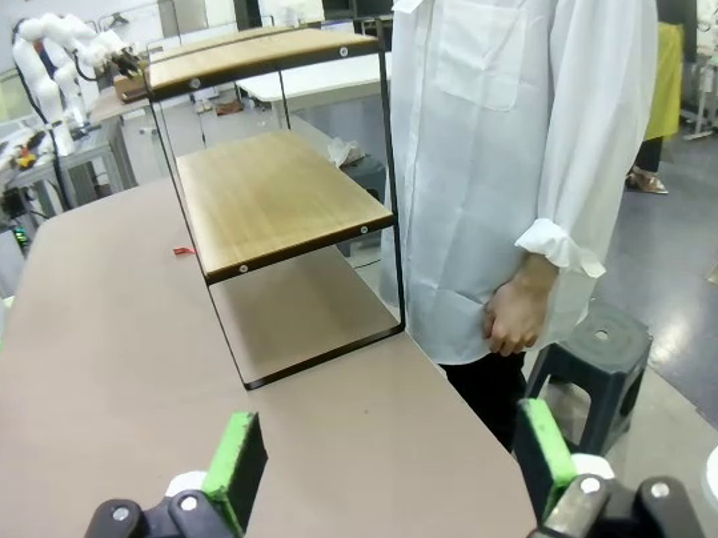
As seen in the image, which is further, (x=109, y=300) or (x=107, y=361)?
(x=109, y=300)

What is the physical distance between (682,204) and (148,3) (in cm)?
612.7

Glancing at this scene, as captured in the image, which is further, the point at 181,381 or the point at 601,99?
the point at 181,381

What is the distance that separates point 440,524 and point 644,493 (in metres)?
0.335

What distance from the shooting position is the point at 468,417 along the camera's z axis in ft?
1.520

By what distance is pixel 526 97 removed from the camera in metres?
0.528

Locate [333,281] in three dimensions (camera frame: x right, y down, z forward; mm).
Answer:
(-36, 18, 690)

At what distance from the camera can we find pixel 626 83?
0.449m

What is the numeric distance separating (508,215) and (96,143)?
2215 millimetres

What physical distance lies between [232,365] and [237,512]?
1.564 feet

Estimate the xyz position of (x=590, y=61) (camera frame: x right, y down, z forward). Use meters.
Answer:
(0.258, -0.234, 0.461)

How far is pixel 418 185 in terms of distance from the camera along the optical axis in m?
0.691

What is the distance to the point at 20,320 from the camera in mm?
693

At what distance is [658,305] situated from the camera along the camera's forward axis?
1713 mm

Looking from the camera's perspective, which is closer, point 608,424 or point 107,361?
point 107,361

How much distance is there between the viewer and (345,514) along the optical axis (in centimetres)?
38.8

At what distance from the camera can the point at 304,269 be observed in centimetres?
72.5

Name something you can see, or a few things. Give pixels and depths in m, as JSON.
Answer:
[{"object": "shelf", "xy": [271, 195], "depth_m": 0.569}]
